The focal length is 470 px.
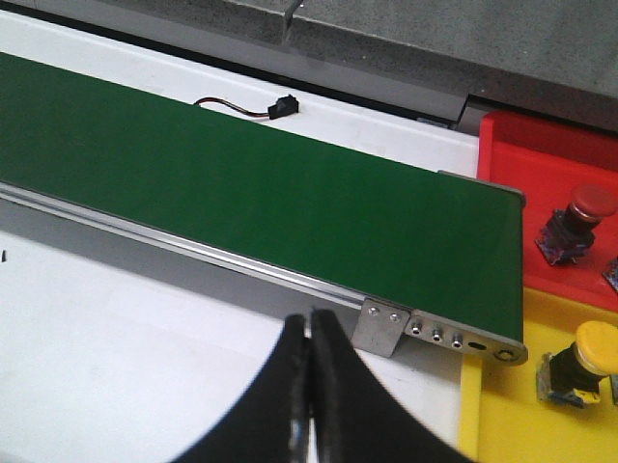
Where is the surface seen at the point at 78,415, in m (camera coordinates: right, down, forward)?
(-0.156, 0.134, 0.329)

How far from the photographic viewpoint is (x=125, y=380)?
34.8 centimetres

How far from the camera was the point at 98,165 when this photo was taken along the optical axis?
0.392m

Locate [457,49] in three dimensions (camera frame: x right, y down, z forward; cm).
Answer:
(16.6, -18.7, 52.5)

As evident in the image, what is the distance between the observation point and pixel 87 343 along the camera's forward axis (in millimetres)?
365

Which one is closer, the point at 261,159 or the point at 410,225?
the point at 410,225

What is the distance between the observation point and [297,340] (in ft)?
0.316

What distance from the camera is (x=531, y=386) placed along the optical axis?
1.229 feet

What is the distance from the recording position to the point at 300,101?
59.2cm

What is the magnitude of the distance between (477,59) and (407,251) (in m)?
0.271

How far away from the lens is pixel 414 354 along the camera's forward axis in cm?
38.4

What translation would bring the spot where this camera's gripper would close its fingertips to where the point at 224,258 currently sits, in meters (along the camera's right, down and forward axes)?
(-0.063, -0.004, 0.232)

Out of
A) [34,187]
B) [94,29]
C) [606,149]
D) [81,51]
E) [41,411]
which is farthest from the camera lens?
[94,29]

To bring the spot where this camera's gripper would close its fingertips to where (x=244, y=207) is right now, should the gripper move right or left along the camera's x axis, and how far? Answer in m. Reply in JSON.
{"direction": "left", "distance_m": 0.052}

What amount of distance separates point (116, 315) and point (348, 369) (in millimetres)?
341

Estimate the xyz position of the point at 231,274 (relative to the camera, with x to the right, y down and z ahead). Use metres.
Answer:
(-0.066, 0.048, 0.419)

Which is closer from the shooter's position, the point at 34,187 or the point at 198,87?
the point at 34,187

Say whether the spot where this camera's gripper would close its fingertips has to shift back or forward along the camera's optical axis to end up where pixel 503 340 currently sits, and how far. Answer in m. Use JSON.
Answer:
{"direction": "forward", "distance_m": 0.204}

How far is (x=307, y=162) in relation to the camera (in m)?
0.419

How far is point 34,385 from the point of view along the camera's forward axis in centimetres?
34.0

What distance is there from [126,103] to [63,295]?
0.599 feet

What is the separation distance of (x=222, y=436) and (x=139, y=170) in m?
0.357

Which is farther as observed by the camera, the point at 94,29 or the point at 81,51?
the point at 94,29

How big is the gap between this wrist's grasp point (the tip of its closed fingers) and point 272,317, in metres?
0.284

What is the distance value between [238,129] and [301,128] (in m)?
0.134

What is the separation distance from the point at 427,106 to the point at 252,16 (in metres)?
0.235

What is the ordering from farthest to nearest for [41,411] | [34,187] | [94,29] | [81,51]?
1. [94,29]
2. [81,51]
3. [34,187]
4. [41,411]
